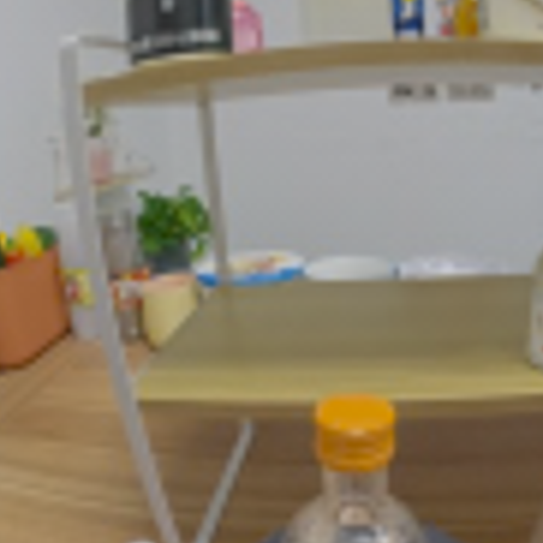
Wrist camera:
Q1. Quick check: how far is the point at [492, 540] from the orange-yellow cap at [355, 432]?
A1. 31.6cm

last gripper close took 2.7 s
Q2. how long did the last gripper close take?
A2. The last gripper close took 2.7 s.

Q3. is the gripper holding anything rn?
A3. no gripper or grasp visible

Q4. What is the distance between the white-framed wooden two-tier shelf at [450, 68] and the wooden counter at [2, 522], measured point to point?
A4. 48.9cm

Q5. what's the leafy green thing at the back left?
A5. It's a small potted plant.

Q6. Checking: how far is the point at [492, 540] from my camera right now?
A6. 32.1cm

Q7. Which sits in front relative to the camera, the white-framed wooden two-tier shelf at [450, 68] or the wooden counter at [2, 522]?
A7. the white-framed wooden two-tier shelf

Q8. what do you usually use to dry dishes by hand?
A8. a dish towel

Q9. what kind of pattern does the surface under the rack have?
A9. wood grain

